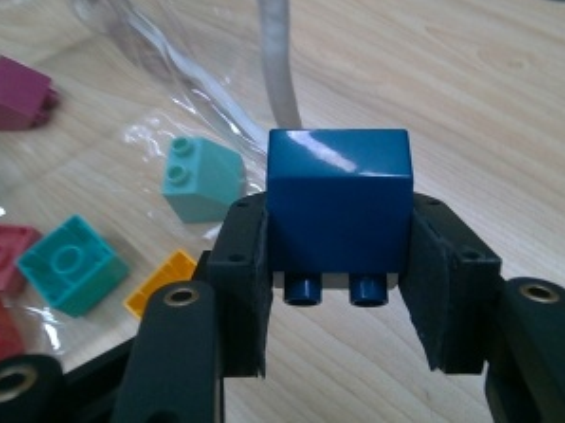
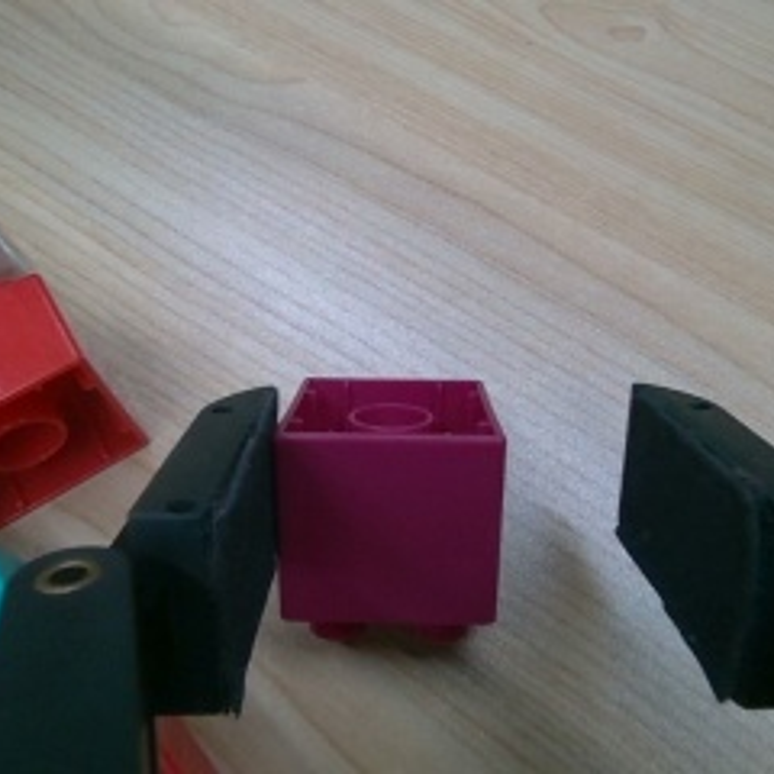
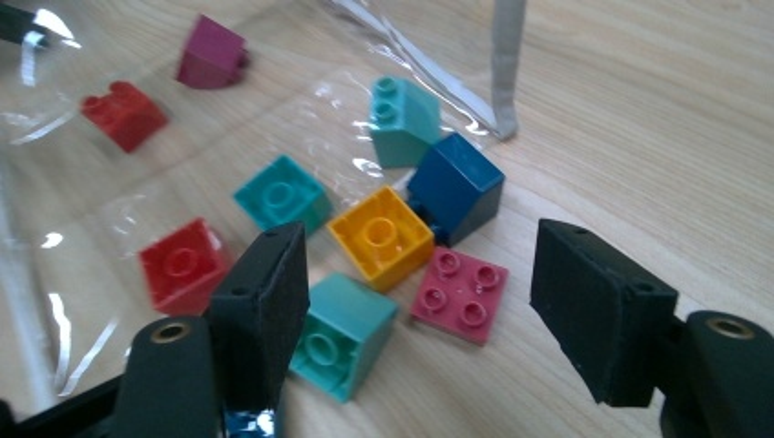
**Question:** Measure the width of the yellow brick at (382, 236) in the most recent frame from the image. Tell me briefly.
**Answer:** About 1.2 in.

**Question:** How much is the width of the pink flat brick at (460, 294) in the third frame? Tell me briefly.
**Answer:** 1.2 in

